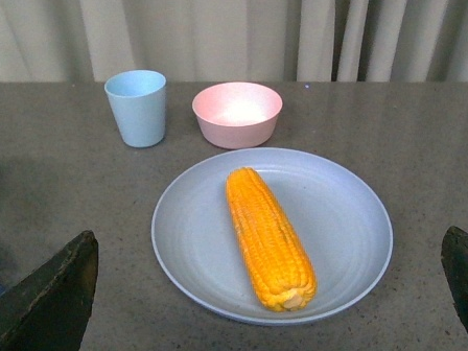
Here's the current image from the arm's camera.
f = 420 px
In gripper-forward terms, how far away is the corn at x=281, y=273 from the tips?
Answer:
Around 16.0 cm.
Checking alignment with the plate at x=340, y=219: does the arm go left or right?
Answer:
Right.
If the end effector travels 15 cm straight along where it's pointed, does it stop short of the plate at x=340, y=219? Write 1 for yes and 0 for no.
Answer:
1
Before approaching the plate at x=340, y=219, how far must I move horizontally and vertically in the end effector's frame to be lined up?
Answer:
10.0 cm right, 21.1 cm down.
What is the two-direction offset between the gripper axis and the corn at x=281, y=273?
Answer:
2.9 cm right, 18.2 cm down.
